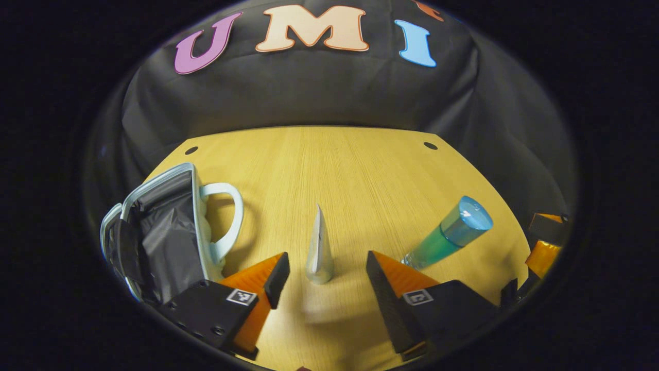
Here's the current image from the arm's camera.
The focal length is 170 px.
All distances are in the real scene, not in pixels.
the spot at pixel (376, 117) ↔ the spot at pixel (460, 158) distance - 34.3 cm
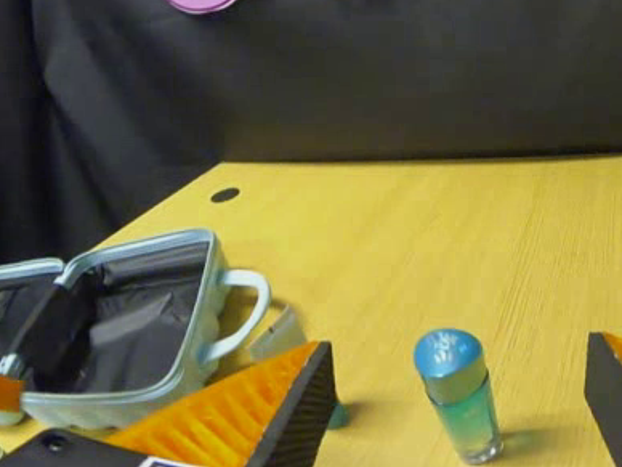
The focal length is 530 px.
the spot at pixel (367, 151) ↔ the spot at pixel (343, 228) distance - 21.3 cm
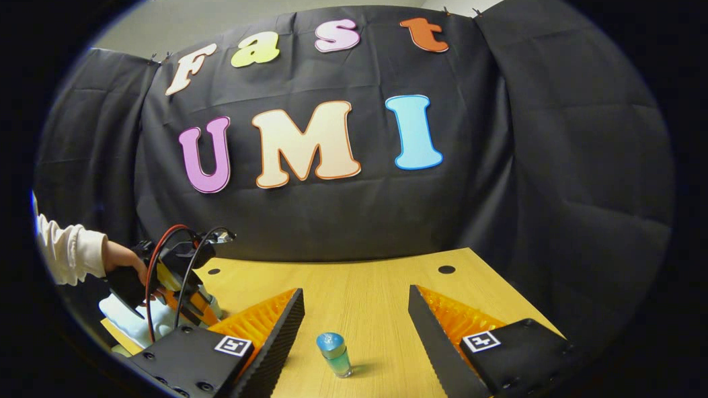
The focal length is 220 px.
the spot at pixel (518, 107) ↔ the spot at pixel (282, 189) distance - 103.2 cm
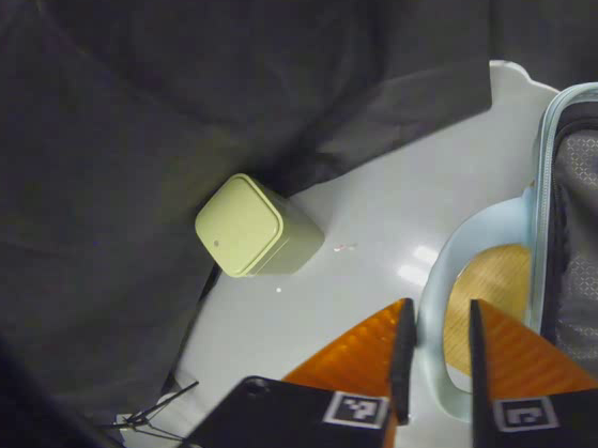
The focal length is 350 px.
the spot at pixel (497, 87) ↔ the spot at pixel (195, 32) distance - 86.5 cm
